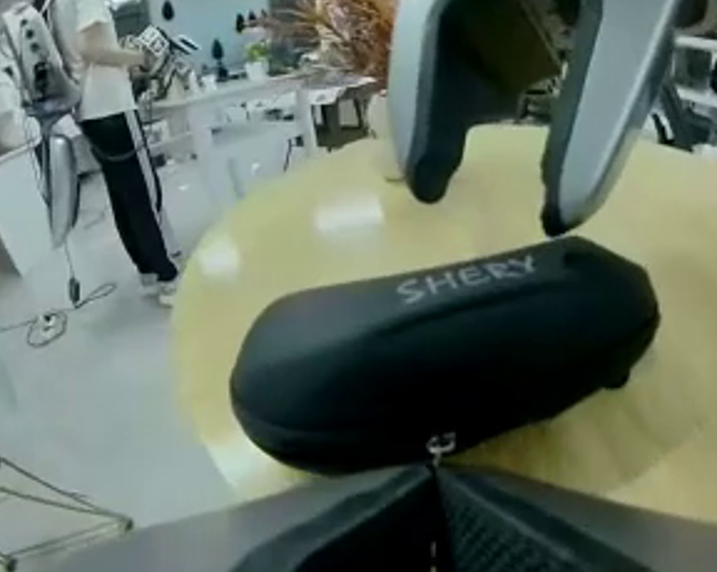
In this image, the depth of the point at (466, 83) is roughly 14.5 centimeters.
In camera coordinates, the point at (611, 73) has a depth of 7.9 centimeters.
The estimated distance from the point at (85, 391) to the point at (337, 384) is 157.3 centimeters.
